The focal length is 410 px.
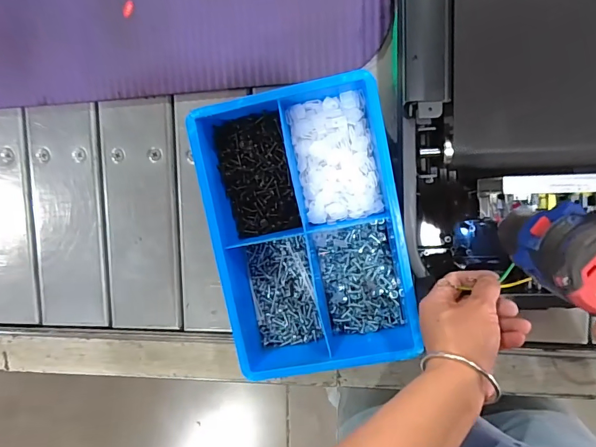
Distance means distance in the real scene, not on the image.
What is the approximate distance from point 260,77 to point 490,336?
1.204ft

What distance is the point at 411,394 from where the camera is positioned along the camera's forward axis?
314 millimetres

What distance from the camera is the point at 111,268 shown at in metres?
0.551

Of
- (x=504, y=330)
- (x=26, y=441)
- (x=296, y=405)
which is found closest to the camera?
(x=504, y=330)

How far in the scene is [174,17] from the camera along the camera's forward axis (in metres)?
0.486

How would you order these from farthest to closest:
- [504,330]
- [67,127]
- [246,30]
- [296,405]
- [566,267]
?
[296,405]
[67,127]
[246,30]
[504,330]
[566,267]

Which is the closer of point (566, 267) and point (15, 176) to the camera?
point (566, 267)

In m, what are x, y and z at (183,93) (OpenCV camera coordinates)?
(-0.139, -0.158, 0.504)

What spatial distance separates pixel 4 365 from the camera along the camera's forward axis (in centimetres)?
57.6

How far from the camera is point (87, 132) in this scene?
528mm

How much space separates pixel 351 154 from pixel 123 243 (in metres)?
0.318

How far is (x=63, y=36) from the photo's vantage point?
0.507 m

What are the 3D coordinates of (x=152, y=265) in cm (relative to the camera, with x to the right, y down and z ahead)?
(-18.8, 5.4, 53.7)

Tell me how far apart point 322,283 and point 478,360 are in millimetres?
211

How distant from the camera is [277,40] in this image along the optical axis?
477mm

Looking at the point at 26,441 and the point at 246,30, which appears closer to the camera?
the point at 246,30

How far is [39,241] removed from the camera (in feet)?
1.823

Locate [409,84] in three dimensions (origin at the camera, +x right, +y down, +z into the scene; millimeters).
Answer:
(108, -135, 398)

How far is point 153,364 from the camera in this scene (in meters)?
0.551

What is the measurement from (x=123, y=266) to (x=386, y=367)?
0.366 meters

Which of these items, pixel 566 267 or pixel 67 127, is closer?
pixel 566 267

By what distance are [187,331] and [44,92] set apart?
353 mm

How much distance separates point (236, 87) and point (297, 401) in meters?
1.041
